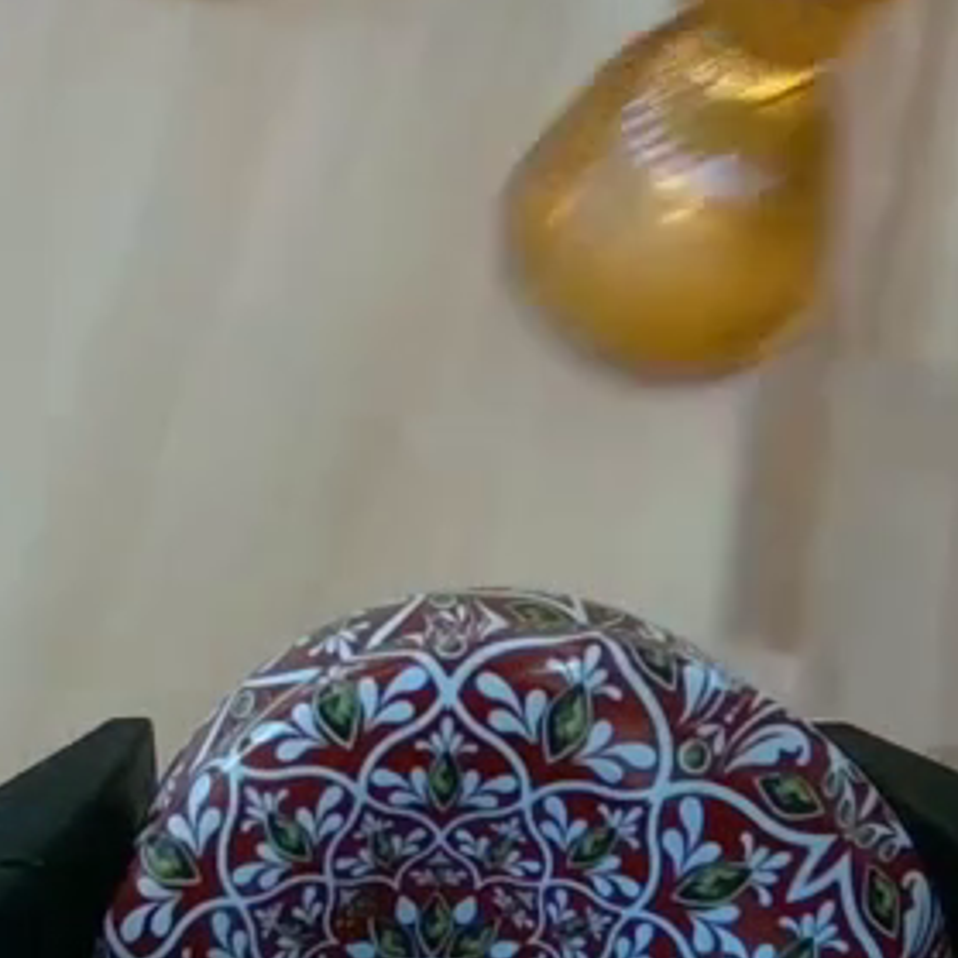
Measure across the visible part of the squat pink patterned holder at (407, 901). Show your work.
True size ≈ 5.6 cm
Edges: (118, 901), (935, 901)
Size in the image = 935 - 118 = 817 px
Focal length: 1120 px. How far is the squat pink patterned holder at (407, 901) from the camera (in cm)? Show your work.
Depth = focal length * true size / size in the image = 1120 * 5.6 / 817 = 7.7 cm
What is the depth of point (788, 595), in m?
0.37
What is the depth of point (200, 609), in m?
0.21
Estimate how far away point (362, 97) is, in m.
0.25
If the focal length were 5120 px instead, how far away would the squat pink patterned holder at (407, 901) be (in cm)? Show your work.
Depth = focal length * true size / size in the image = 5120 * 5.6 / 817 = 35.1 cm
